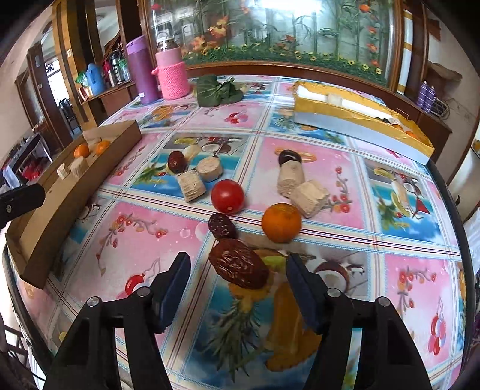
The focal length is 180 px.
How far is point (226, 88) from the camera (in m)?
0.342
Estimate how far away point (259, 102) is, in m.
0.343
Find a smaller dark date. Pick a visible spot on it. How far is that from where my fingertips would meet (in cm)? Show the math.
Where the fingertips would meet: pixel (238, 257), depth ≈ 12.9 cm
Smaller dark date: pixel (222, 226), depth ≈ 14.3 cm
Ahead = object depth - fingertip depth = 14.3 - 12.9 = 1.4 cm
Right of the fingertips ≈ -1.3 cm
Down from the fingertips ≈ -2.1 cm
Distance = sqrt(ahead^2 + right^2 + down^2) = sqrt(1.4^2 + (-1.3)^2 + (-2.1)^2) = 2.8 cm
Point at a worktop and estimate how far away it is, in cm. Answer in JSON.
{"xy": [375, 192], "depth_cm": 17.3}
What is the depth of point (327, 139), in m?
0.242
